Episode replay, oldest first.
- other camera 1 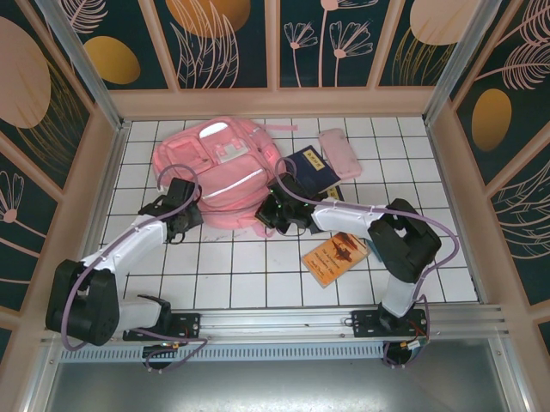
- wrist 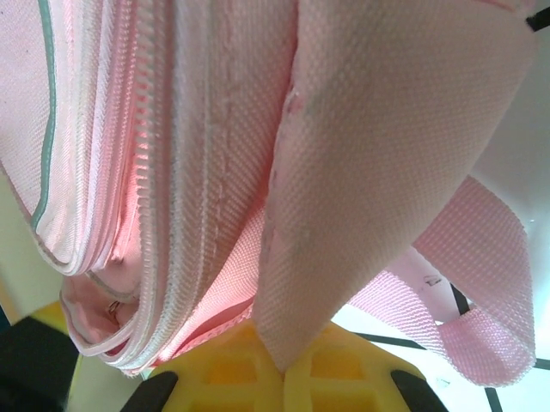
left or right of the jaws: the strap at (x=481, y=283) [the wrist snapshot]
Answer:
right
